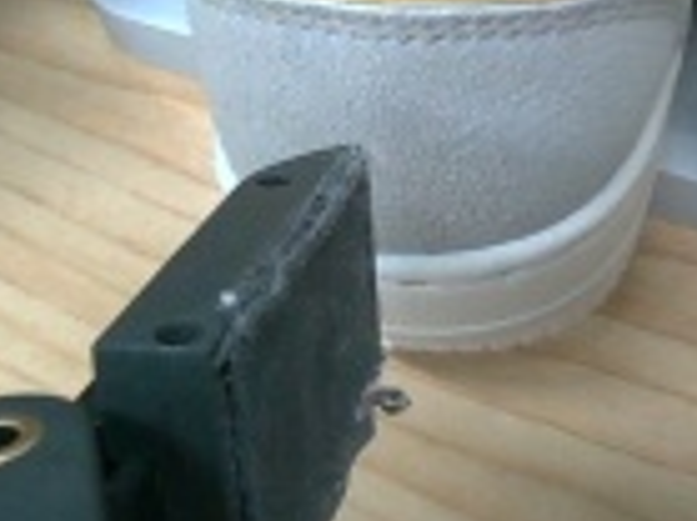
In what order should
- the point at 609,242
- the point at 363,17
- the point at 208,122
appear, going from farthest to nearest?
the point at 208,122
the point at 609,242
the point at 363,17

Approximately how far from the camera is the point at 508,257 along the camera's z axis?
0.141 metres

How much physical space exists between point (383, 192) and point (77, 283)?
7.1 centimetres

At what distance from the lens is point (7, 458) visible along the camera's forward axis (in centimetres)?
7.0

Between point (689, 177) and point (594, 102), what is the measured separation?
0.038 m

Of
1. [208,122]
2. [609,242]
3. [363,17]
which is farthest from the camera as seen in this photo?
[208,122]

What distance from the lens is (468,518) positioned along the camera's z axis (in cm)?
15.2

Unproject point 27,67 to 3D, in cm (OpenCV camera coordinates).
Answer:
(-5.7, -3.6, 21.9)

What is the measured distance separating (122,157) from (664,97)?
10.0 cm

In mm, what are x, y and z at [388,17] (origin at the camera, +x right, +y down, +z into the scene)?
(5, -28, 126)

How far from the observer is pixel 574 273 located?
0.476 feet

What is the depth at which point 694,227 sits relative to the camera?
6.61 inches

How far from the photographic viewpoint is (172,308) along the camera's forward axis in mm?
77

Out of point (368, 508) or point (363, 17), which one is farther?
point (368, 508)

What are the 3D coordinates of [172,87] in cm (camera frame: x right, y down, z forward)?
(-3.0, -3.2, 20.9)

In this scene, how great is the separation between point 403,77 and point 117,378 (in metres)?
0.066

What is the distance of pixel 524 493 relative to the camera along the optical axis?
15.2cm

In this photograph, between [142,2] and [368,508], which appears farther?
[142,2]

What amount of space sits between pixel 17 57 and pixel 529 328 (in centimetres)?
12.0

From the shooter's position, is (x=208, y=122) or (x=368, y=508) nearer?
(x=368, y=508)

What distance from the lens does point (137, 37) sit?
209 mm

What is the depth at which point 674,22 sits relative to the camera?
13.5 centimetres

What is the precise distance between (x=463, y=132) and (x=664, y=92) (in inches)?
1.21
